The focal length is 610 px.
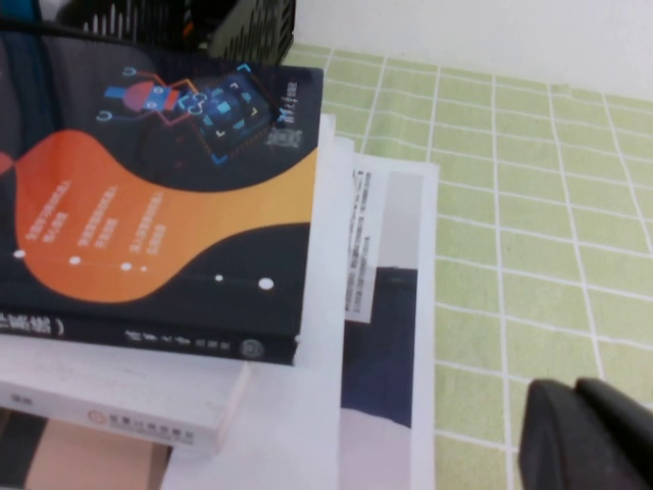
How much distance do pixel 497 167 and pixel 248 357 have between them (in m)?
0.31

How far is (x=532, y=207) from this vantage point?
1.341 feet

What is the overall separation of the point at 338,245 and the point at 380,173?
8.3 centimetres

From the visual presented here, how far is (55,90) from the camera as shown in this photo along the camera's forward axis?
26.6 centimetres

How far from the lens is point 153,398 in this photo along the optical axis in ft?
0.56

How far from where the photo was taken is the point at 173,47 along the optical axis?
0.50 metres

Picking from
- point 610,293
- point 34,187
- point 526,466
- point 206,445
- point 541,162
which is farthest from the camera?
point 541,162

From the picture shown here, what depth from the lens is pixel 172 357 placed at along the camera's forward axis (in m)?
0.18

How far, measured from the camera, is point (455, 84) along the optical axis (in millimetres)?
530

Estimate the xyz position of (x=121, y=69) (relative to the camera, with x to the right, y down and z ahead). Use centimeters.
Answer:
(-9.0, -8.3, 28.3)

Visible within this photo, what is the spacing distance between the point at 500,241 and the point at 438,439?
0.499 feet

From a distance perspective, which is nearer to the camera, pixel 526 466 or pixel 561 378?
pixel 526 466

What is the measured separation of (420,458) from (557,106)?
40.0 centimetres

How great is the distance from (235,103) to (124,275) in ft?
0.37

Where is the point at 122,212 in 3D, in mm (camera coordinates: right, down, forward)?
(-66, -13, 210)

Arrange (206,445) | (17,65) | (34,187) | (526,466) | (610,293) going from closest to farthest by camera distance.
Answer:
1. (526,466)
2. (206,445)
3. (34,187)
4. (17,65)
5. (610,293)

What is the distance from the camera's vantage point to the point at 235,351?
0.18m

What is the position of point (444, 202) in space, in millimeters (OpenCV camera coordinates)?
(82, -33, 404)

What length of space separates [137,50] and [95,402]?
19.0cm

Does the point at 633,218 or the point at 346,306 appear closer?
the point at 346,306

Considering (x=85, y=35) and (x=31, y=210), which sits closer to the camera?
(x=31, y=210)

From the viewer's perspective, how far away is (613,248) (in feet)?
1.27

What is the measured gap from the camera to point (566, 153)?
465mm
